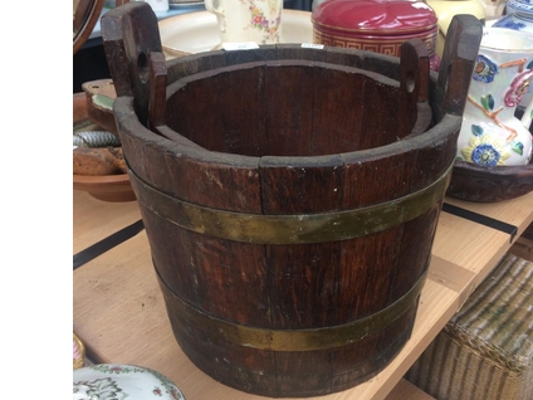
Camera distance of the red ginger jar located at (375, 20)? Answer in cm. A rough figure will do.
124
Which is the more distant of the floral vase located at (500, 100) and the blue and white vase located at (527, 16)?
blue and white vase
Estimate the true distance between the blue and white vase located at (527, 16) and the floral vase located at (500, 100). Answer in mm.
281
